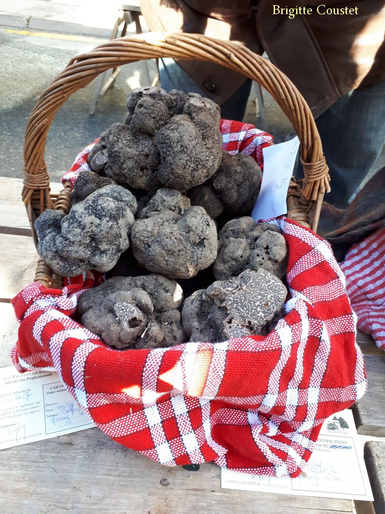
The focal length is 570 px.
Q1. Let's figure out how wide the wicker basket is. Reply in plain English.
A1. Close to 26.9 centimetres.

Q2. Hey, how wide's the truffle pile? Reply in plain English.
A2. About 25.0 centimetres across.

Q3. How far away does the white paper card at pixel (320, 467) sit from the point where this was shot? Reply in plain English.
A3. The depth is 51.4 centimetres.

